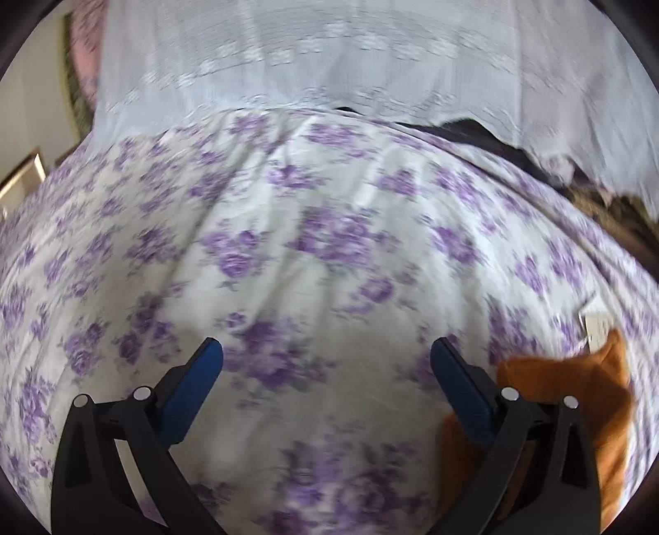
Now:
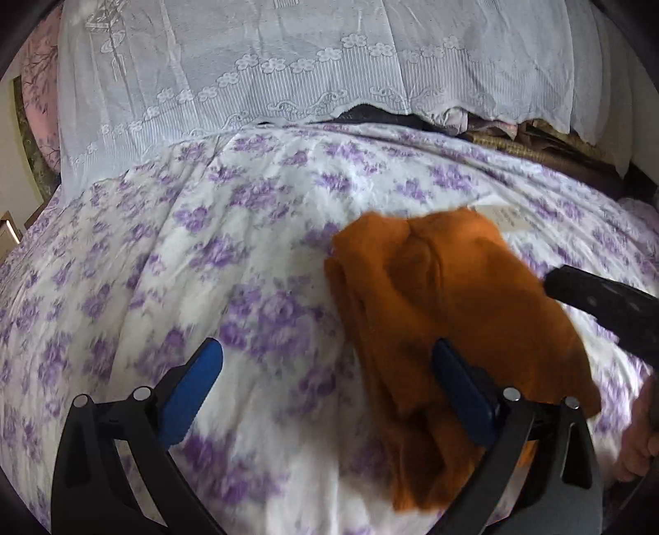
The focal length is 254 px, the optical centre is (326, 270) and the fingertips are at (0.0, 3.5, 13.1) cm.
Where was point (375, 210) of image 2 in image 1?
[498, 304]
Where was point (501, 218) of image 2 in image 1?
[601, 334]
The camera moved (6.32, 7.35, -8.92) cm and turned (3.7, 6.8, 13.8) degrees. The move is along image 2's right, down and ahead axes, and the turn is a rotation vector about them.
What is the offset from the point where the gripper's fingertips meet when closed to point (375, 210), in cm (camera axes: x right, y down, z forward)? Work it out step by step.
In image 1: (498, 304)
Lens distortion: too large to triangulate
Depth by eye ≈ 25.5 cm
Right of the camera ≈ 5.1 cm
Down from the camera ≈ -6.2 cm
Offset = (right, down, depth) - fingertips = (5.1, -6.2, 25.5) - (0.0, 3.5, 13.1) = (5.1, -9.7, 12.4) cm
Would closing now pinch that exact spot? no
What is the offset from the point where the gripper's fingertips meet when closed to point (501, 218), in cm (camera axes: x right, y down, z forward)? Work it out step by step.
In image 1: (601, 334)
Lens distortion: too large to triangulate
Depth by eye ≈ 25.4 cm
Right of the camera ≈ 21.7 cm
Down from the camera ≈ -6.4 cm
Offset = (right, down, depth) - fingertips = (21.7, -6.4, 25.4) - (0.0, 3.5, 13.1) = (21.7, -9.9, 12.3) cm
Would closing now pinch that exact spot? no
